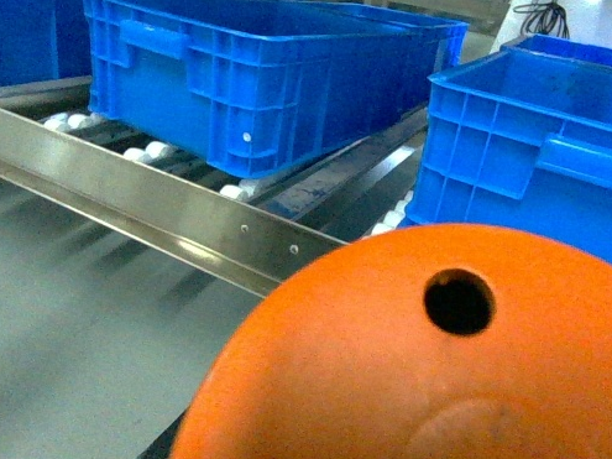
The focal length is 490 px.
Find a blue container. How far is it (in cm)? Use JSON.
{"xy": [260, 88], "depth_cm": 53.3}
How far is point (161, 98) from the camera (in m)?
0.614
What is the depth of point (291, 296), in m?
0.080
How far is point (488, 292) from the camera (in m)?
0.076
